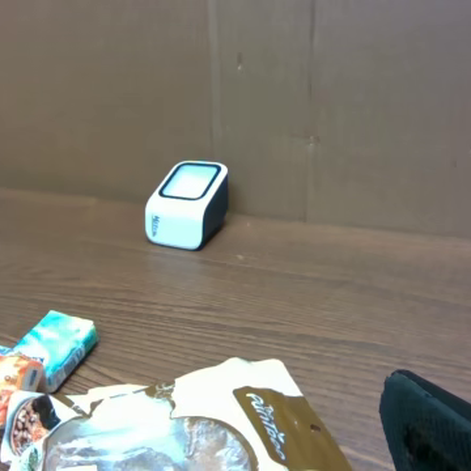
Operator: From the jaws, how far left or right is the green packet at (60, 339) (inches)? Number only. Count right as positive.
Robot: -4.3
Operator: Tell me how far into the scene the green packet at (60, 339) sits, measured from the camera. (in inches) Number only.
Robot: 14.9
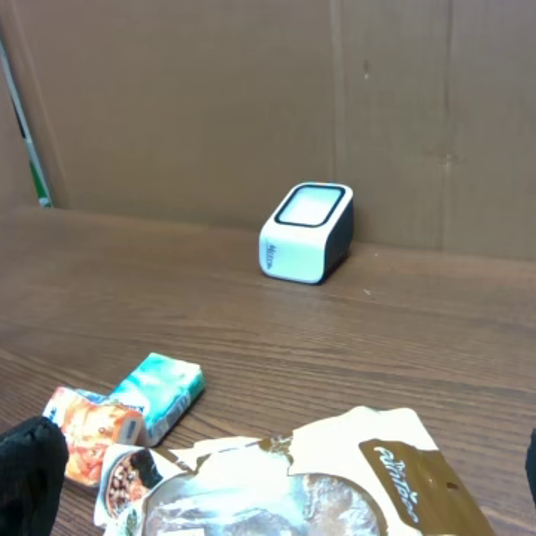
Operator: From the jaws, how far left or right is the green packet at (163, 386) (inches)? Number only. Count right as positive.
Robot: -4.3
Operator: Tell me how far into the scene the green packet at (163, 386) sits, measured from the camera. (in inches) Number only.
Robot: 14.8
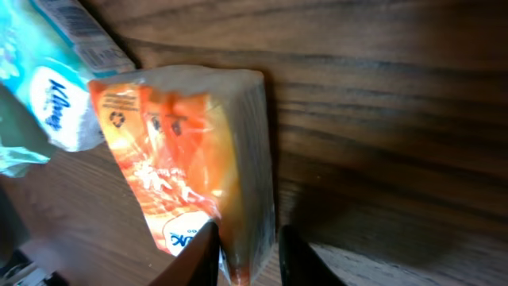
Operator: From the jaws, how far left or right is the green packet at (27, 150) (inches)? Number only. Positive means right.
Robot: -4.9
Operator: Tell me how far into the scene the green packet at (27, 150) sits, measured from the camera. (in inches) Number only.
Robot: 5.6
